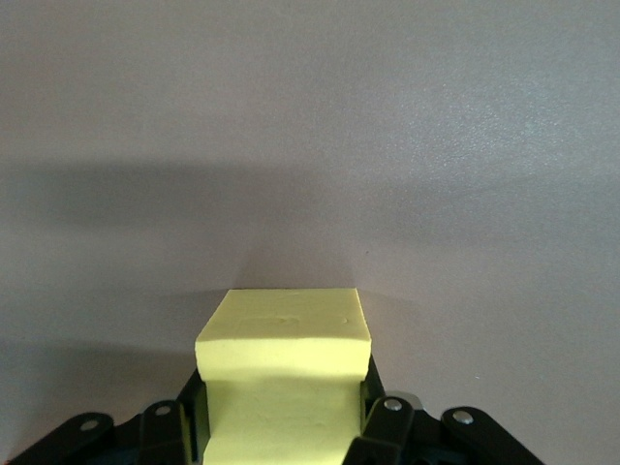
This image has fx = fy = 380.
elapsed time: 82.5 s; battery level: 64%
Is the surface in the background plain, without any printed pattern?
Yes, the surface is plain.
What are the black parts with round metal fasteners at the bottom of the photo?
Gripper fingers
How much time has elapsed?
82.5 s
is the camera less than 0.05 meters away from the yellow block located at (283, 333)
no
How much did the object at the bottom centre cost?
The photo can't show its price.
